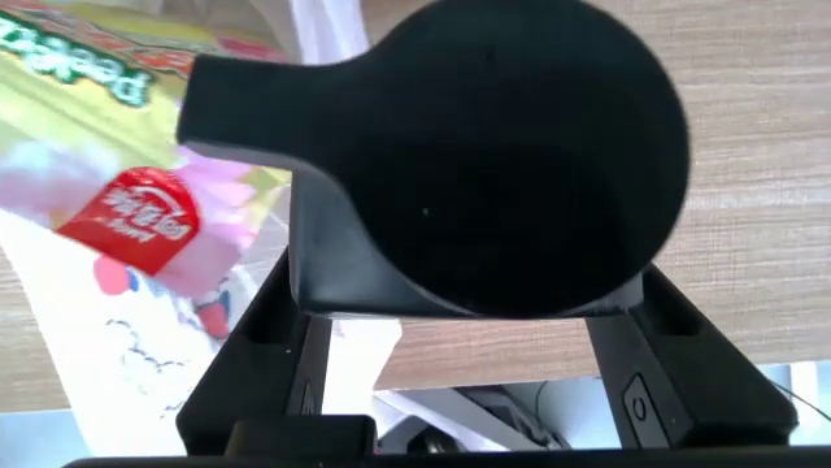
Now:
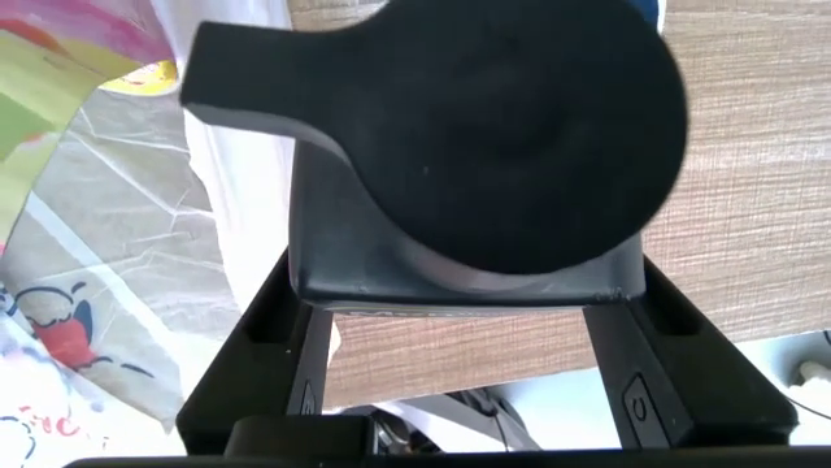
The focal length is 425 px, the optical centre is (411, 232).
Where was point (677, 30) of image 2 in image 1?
hidden
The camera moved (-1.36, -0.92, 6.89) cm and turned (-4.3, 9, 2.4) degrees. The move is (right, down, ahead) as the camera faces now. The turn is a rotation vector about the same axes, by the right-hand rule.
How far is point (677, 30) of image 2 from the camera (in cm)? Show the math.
Same point in image 1: hidden, so can't triangulate
Estimated depth ≈ 20.3 cm
